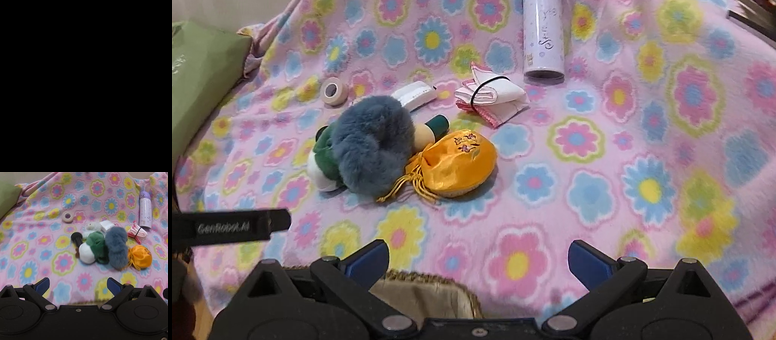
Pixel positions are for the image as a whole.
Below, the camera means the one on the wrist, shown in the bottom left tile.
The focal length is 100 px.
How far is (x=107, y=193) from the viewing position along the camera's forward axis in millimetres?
349

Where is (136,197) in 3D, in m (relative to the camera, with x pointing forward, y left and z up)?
(0.352, -0.258, 0.281)

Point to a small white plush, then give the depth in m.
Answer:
(92, 227), 0.312 m

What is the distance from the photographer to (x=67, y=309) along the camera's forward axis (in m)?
0.057

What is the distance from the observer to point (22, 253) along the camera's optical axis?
0.269 m

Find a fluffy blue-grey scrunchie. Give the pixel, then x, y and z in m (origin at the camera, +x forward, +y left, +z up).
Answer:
(116,247), at (0.201, -0.070, 0.019)

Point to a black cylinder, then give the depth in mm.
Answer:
(77, 239), 294 mm

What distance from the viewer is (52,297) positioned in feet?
0.675

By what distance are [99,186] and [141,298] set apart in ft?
1.413

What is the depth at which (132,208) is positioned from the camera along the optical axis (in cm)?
37.6

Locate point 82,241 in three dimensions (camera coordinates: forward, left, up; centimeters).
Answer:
(31.8, 0.3, 5.0)

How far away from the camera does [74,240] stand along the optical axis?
0.973 feet

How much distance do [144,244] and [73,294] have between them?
0.311 m

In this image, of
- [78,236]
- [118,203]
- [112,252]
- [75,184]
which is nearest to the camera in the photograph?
[112,252]

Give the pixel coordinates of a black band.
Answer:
[137,232]

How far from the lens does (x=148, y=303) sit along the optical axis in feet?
0.181

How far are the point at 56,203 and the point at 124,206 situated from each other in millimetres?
310

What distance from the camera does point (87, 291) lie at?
21.2 cm

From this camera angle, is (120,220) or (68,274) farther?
(120,220)

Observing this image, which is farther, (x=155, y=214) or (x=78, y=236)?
(x=155, y=214)

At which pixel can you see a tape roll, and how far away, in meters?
[67,216], 0.385 meters

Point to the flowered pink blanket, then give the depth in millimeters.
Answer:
[26,252], 273 millimeters

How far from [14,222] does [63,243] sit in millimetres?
246
